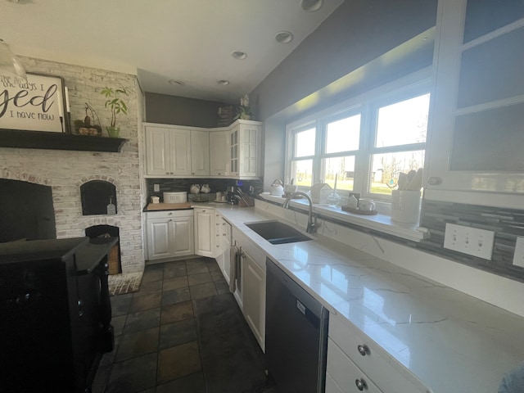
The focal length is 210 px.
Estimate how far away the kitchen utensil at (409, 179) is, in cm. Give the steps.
Opposite edges: (415, 170), (403, 189)
Actual size: about 13.6 cm
Apparent size = sqrt((415 - 403)^2 + (189 - 170)^2) = 22 px
Depth = focal length * actual size / apparent size = 210 * 13.6 / 22 = 129.8 cm
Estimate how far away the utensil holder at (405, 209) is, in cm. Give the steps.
Opposite edges: (405, 190), (405, 223)
Actual size: about 19.5 cm
Apparent size = 223 - 190 = 33 px
Depth = focal length * actual size / apparent size = 210 * 19.5 / 33 = 124.1 cm
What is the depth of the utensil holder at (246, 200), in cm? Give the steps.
Opposite edges: (238, 201), (254, 201)
Actual size: about 24.4 cm
Apparent size = 254 - 238 = 16 px
Depth = focal length * actual size / apparent size = 210 * 24.4 / 16 = 320.2 cm
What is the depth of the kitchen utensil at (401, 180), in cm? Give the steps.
Opposite edges: (403, 172), (401, 190)
Actual size: about 10.8 cm
Apparent size = sqrt((403 - 401)^2 + (190 - 172)^2) = 18 px
Depth = focal length * actual size / apparent size = 210 * 10.8 / 18 = 126.0 cm
